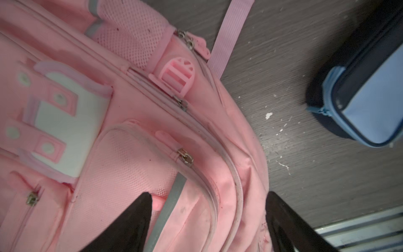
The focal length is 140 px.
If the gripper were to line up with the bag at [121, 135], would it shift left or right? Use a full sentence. To reach the bag at [121, 135], the hand has to go left.
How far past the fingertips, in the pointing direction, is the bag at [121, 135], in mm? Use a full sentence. In the gripper's forward direction, the gap from the tips to the bag at [121, 135] measures 54 millimetres.
